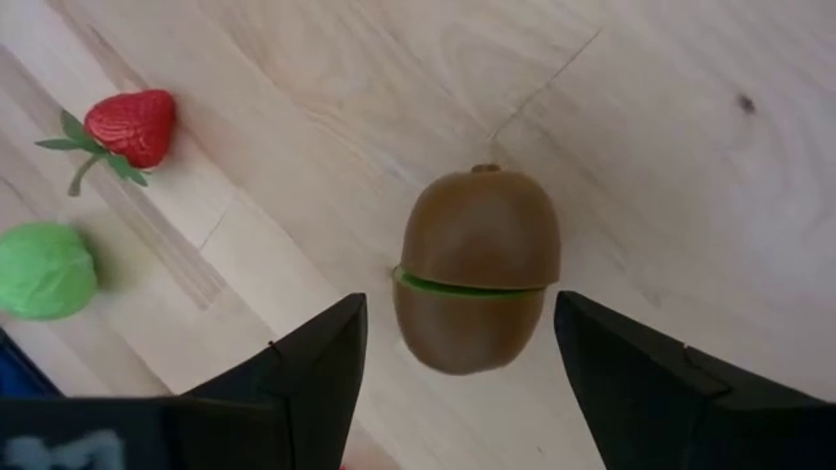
When adding a border on one side to centre the green ball, which side gets the border, right or left? left
In pixel coordinates where y counts downward from the top row, which of the green ball or the toy strawberry at (123, 135) has the larger y value? the green ball
If an outpainting tool extended the scene outward past the toy kiwi, away from the green ball, which border would grow, right or left? right
Which way must the camera pan, right or left, for the toy strawberry at (123, 135) to leave the frame without ever passing the middle? right
In a swap of the toy kiwi and the toy strawberry at (123, 135), is the toy kiwi's trip across the image toward the right or left? left
Rebuilding this photo as paper cutout layers, should the green ball be placed behind the toy kiwi? yes
